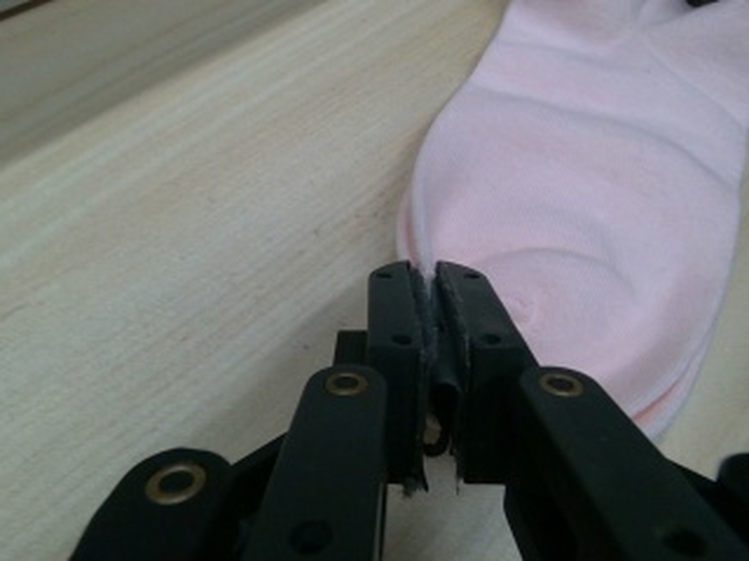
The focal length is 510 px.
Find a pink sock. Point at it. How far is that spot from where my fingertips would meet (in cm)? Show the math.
Where the fingertips would meet: pixel (422, 314), depth ≈ 11.4 cm
Pink sock: pixel (574, 195), depth ≈ 13.7 cm
Forward = object depth − fingertip depth = 13.7 − 11.4 = 2.3 cm
Right of the fingertips ≈ 4.3 cm
Down from the fingertips ≈ -3.1 cm
Total distance = √(forward² + right² + down²) = √(2.3² + 4.3² + (-3.1)²) = 5.8 cm
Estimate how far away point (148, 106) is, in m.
0.131
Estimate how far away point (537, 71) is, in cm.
16.1
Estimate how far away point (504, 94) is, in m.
0.151
